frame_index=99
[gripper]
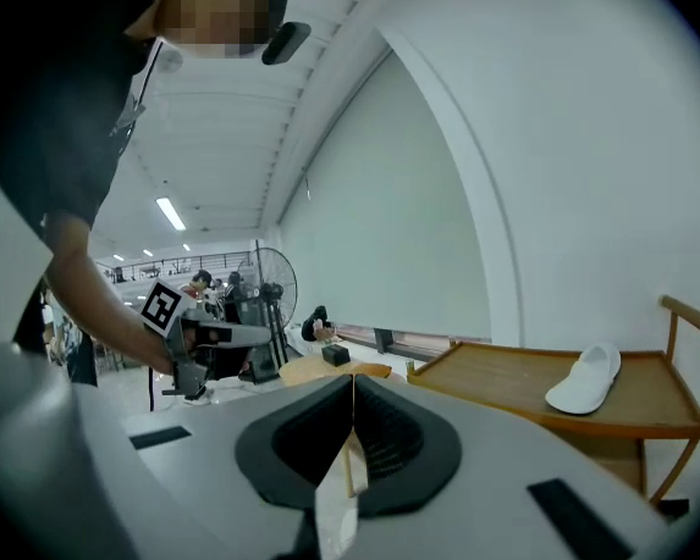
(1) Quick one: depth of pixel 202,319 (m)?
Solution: 0.21 meters
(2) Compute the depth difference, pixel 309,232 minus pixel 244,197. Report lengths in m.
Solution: -0.72 meters
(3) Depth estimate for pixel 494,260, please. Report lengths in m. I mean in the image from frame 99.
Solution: 0.50 meters
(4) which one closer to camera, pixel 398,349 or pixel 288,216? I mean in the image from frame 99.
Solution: Pixel 398,349
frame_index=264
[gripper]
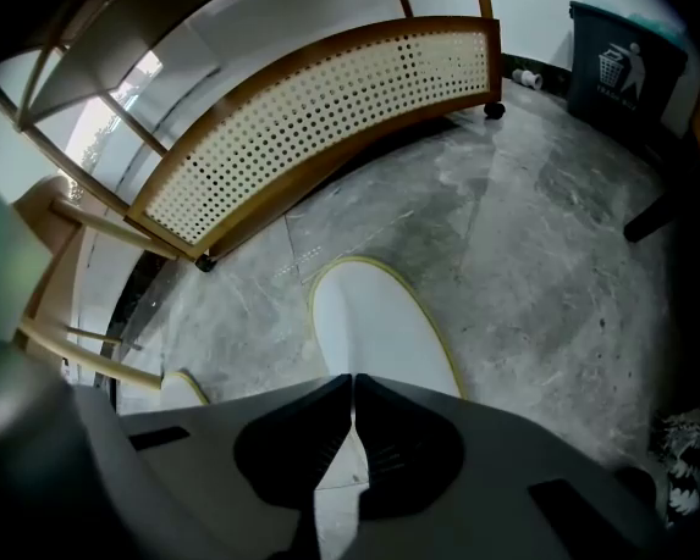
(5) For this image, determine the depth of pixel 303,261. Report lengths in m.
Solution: 0.24 meters
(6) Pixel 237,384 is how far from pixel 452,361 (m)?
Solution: 0.25 meters
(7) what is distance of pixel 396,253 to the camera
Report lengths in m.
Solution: 0.19 meters
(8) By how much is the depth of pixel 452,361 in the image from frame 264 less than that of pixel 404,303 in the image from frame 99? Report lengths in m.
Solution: 0.90 meters
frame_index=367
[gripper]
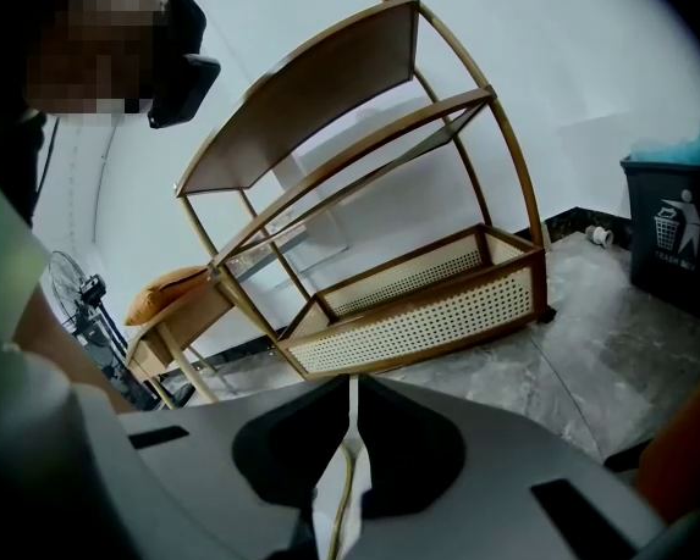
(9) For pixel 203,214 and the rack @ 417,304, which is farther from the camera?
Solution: Pixel 203,214
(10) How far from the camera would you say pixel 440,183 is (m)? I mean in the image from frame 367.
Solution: 0.49 meters
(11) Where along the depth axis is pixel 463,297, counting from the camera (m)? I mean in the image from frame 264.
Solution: 0.15 meters
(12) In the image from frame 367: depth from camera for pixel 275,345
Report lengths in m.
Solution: 0.46 meters
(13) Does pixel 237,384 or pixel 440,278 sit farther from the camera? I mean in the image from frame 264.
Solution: Pixel 237,384
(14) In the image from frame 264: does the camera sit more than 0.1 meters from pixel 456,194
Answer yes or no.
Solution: Yes
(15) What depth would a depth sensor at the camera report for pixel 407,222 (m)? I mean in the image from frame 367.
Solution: 0.56 meters
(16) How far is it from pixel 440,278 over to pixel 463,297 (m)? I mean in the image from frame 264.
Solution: 0.03 meters
